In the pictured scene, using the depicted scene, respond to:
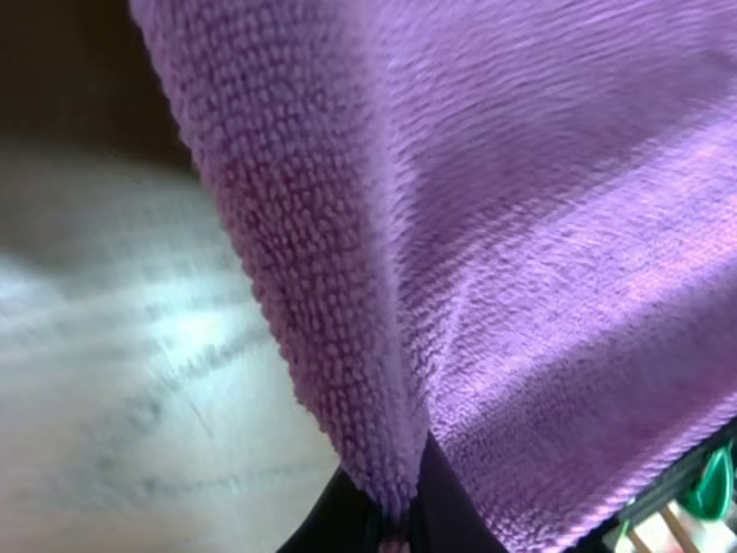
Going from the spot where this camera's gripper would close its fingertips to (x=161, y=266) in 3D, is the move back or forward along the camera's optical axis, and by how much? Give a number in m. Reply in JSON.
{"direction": "forward", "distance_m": 0.020}

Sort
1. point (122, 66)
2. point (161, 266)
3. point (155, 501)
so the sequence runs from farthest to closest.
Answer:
1. point (155, 501)
2. point (161, 266)
3. point (122, 66)

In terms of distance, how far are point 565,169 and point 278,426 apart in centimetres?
11.7

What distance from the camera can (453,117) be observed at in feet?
0.398

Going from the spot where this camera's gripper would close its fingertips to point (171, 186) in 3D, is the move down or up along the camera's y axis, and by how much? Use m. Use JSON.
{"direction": "up", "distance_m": 0.053}

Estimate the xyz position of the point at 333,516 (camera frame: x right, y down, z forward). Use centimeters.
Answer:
(-0.4, 3.0, 6.2)

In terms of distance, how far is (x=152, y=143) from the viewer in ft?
0.334

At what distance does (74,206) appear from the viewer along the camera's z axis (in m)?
0.101

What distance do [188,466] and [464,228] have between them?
10.5cm

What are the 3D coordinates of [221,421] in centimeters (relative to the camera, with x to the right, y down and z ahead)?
(-4.2, 4.2, 14.5)

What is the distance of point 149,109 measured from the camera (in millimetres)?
99

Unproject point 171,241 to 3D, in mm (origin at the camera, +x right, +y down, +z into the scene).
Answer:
(-44, -8, 113)

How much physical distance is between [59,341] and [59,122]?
0.049 m

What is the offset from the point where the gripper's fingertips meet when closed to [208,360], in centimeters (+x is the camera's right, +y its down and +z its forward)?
(-4.5, -1.2, 3.8)

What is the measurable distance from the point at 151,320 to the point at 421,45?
0.089m

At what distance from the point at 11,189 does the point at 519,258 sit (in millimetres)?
127

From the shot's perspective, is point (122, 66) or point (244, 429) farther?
point (244, 429)

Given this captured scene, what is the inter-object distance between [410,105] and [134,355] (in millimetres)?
89

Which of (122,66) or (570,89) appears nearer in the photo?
(122,66)

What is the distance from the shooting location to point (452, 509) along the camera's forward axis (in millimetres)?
63

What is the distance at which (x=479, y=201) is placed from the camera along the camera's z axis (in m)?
0.135

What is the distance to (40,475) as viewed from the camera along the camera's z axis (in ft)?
0.416

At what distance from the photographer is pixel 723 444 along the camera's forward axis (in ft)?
1.086

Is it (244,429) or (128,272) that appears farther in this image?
(244,429)

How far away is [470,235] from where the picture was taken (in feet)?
0.452

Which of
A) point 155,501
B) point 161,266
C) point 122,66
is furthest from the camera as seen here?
point 155,501

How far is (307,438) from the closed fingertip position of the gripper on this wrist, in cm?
7.7
